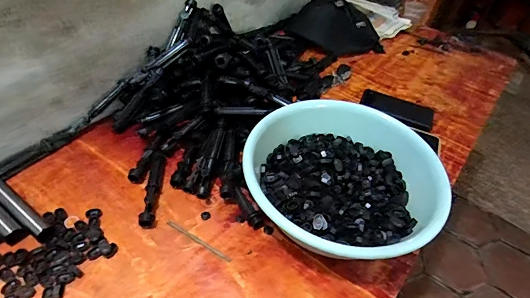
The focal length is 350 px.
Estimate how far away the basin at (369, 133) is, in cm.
55.5
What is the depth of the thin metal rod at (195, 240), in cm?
52.2
